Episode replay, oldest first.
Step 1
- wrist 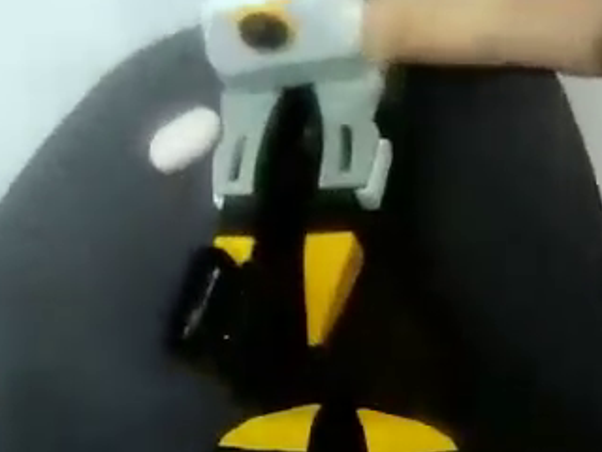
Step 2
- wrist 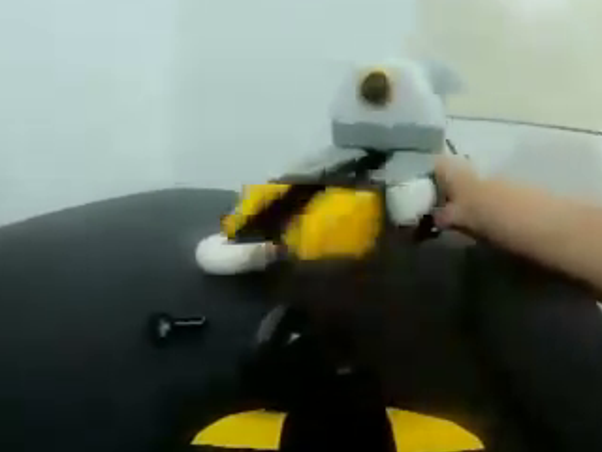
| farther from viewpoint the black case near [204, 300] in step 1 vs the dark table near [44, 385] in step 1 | the dark table |
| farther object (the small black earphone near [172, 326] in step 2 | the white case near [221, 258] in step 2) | the white case |
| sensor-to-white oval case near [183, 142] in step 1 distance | 29.3 centimeters |
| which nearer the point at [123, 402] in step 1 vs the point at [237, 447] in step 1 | the point at [237, 447] in step 1 |
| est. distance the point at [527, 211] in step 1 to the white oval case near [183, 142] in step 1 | 24.2 centimeters |
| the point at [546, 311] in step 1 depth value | 13.9 centimeters |
